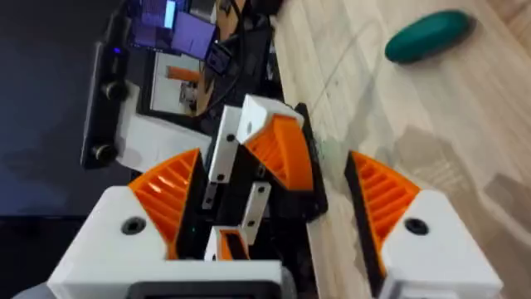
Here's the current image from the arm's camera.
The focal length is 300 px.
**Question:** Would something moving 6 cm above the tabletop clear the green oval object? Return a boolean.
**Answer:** true

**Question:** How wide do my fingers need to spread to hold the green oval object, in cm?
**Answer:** 3.5 cm

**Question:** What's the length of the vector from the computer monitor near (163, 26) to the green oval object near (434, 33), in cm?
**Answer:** 169.8 cm

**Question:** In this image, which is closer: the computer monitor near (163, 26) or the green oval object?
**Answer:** the green oval object

